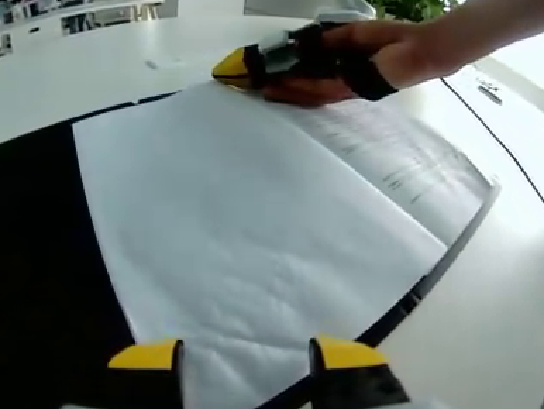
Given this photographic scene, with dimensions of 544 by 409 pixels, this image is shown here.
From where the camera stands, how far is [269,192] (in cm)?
20.0

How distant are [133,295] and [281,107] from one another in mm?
228

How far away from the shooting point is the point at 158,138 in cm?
23.7

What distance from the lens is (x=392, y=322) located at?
144 mm

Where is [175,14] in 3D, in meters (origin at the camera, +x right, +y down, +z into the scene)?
(-0.855, -1.764, 2.242)

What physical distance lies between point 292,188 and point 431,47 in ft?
0.587

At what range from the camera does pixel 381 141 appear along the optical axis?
0.895 feet

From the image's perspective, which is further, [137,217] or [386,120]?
[386,120]

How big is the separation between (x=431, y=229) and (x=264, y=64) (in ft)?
0.744

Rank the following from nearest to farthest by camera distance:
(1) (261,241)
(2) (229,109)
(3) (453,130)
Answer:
(1) (261,241) < (2) (229,109) < (3) (453,130)

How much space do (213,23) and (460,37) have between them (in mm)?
763

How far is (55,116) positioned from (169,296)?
0.272 metres

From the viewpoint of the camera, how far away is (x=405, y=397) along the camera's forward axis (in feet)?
0.216

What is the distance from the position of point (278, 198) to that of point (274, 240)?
36mm

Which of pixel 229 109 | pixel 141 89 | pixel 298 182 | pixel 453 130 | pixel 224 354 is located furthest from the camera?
pixel 453 130

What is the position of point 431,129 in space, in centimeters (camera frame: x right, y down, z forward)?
(20.4, -9.4, 32.9)

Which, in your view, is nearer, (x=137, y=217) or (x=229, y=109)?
(x=137, y=217)

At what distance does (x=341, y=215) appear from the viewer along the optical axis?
192 millimetres

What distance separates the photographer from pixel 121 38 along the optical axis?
0.559 meters

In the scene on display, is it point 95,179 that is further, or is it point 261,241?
point 95,179

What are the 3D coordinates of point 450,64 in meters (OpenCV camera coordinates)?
(0.162, -0.123, 0.209)

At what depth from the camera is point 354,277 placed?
158mm

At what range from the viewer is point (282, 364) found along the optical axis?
4.71 inches
